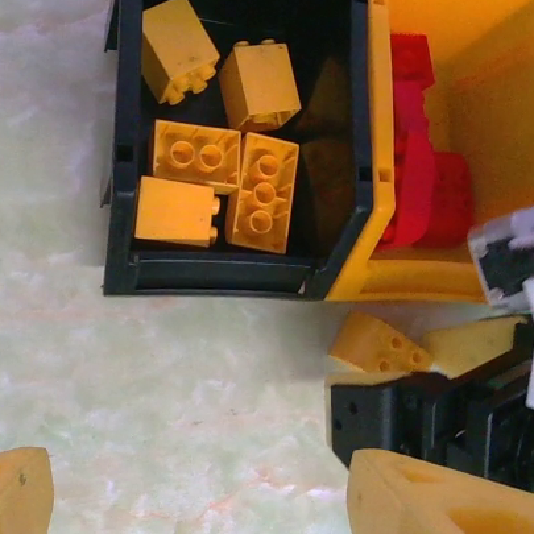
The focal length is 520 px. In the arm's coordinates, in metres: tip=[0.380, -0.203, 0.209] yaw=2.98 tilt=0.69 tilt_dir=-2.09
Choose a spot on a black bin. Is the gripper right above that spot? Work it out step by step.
Black bin: at (309, 7)
Spot straight below the gripper: (102, 380)
Error right in the image ≈ 0.098 m
Error up in the image ≈ 0.200 m
Image right, in the arm's axes = (cos(yaw), sin(yaw)) = (cos(2.98), sin(2.98)) = (-0.987, 0.161)
Image up, in the arm's axes = (-sin(yaw), cos(yaw)) = (-0.161, -0.987)
Move = error right * image right + error up * image up = 0.098 * (-0.987, 0.161) + 0.200 * (-0.161, -0.987) = (-0.129, -0.182) m
New position = tip + move = (0.380, -0.203) + (-0.129, -0.182) = (0.251, -0.385) m
Length of the move = sqrt((-0.129)^2 + (-0.182)^2) = 0.223 m
Lined up (within 0.02 m)? 0.223 >= 0.02, so no
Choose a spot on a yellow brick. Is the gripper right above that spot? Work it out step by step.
Yellow brick: at (181, 57)
Spot straight below the gripper: (102, 380)
Error right in the image ≈ 0.031 m
Error up in the image ≈ 0.168 m
Image right, in the arm's axes = (cos(yaw), sin(yaw)) = (cos(2.98), sin(2.98)) = (-0.987, 0.161)
Image up, in the arm's axes = (-sin(yaw), cos(yaw)) = (-0.161, -0.987)
Move = error right * image right + error up * image up = 0.031 * (-0.987, 0.161) + 0.168 * (-0.161, -0.987) = (-0.058, -0.161) m
New position = tip + move = (0.380, -0.203) + (-0.058, -0.161) = (0.322, -0.364) m
Length of the move = sqrt((-0.058)^2 + (-0.161)^2) = 0.171 m
Lined up (within 0.02 m)? 0.171 >= 0.02, so no
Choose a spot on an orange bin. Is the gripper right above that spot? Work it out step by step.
Orange bin: at (488, 17)
Spot straight below the gripper: (102, 380)
Error right in the image ≈ 0.210 m
Error up in the image ≈ 0.211 m
Image right, in the arm's axes = (cos(yaw), sin(yaw)) = (cos(2.98), sin(2.98)) = (-0.987, 0.161)
Image up, in the arm's axes = (-sin(yaw), cos(yaw)) = (-0.161, -0.987)
Move = error right * image right + error up * image up = 0.210 * (-0.987, 0.161) + 0.211 * (-0.161, -0.987) = (-0.241, -0.174) m
New position = tip + move = (0.380, -0.203) + (-0.241, -0.174) = (0.139, -0.377) m
Length of the move = sqrt((-0.241)^2 + (-0.174)^2) = 0.297 m
Lined up (within 0.02 m)? 0.297 >= 0.02, so no
